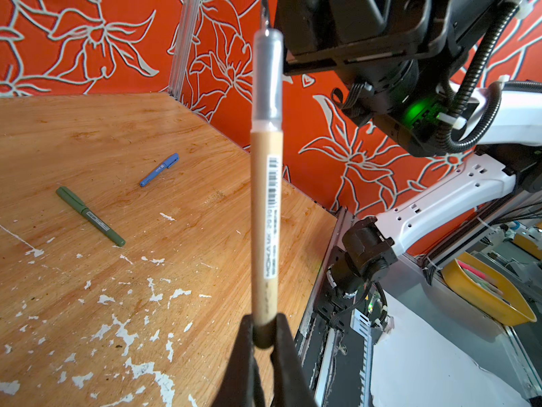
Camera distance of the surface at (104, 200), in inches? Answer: 15.1
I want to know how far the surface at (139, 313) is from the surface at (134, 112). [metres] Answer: 0.528
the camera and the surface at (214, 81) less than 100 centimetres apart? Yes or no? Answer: Yes
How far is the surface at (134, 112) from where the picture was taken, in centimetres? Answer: 61.0
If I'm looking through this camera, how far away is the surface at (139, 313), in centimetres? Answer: 29.4
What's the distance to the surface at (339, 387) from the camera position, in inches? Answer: 13.7
